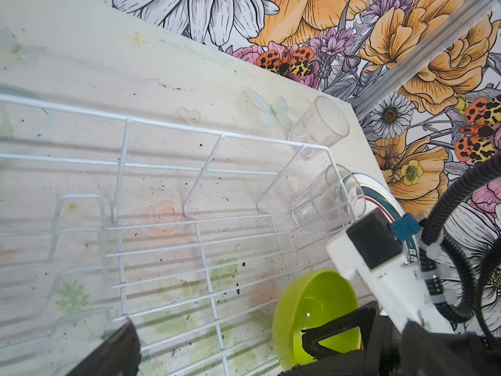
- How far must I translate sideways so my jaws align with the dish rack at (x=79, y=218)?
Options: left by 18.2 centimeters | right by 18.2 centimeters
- left by 18.2 centimeters
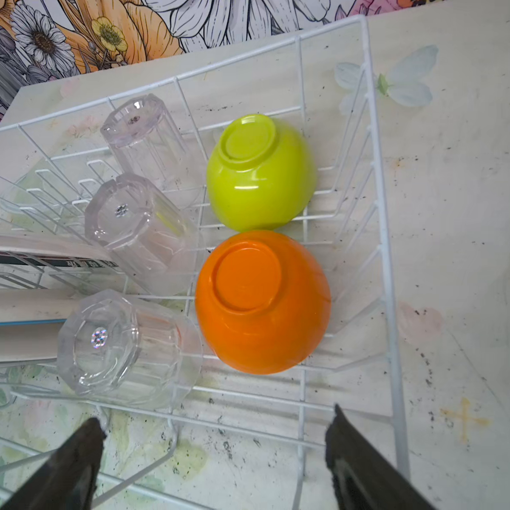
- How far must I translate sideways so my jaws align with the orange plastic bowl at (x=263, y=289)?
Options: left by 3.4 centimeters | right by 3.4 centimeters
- right by 3.4 centimeters
